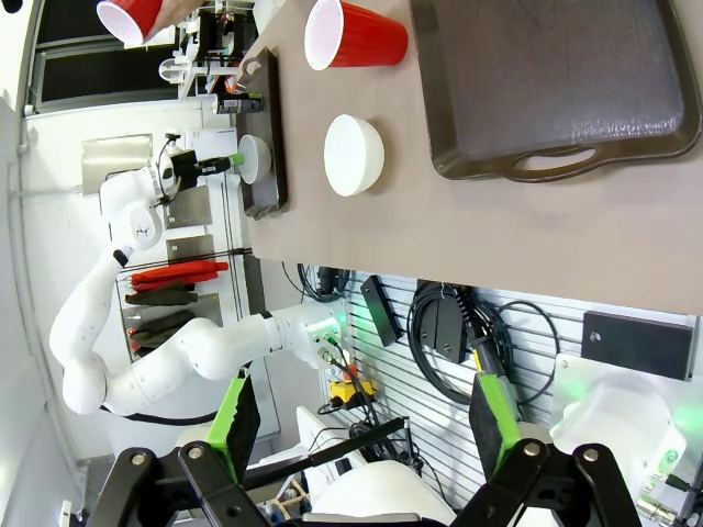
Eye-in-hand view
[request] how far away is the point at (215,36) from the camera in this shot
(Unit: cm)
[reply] 245.7
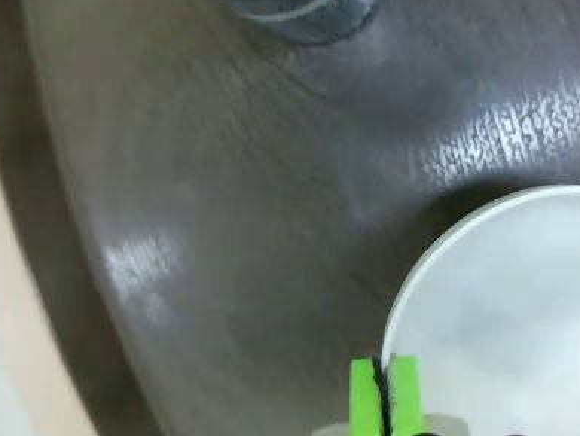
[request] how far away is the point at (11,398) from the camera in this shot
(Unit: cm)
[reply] 25.1
